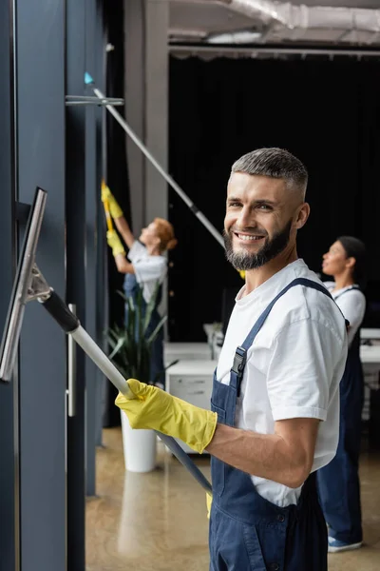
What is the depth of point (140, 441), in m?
4.379
